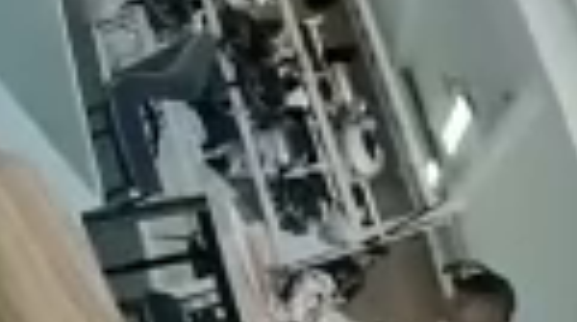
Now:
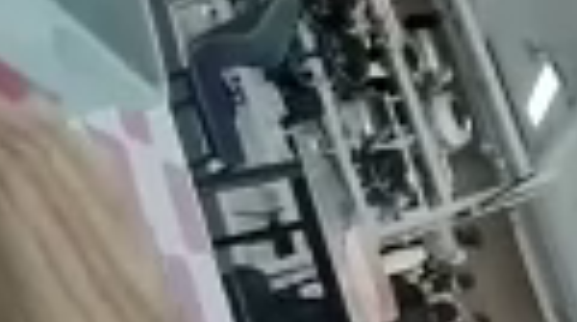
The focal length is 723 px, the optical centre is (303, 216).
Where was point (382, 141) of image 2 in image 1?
[298, 168]
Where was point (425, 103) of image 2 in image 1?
[339, 133]
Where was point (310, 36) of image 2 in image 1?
[230, 67]
